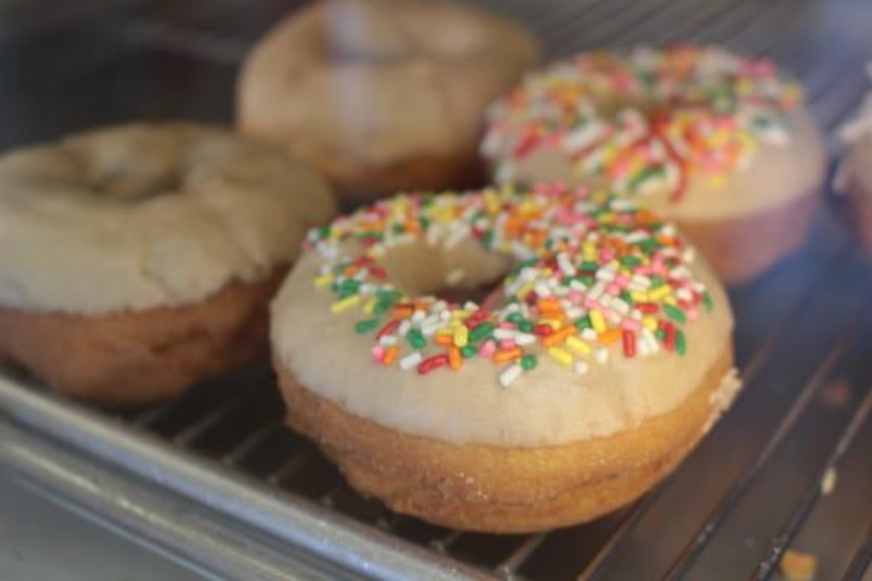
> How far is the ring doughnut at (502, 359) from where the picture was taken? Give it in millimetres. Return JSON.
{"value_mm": 324}
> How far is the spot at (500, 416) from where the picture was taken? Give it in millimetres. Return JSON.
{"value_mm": 321}
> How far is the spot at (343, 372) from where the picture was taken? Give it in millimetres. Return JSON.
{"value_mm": 334}
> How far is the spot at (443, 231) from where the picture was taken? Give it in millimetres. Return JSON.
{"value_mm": 377}
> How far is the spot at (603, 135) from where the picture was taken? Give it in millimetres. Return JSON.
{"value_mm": 414}
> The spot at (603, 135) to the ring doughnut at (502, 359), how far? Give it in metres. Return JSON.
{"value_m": 0.107}
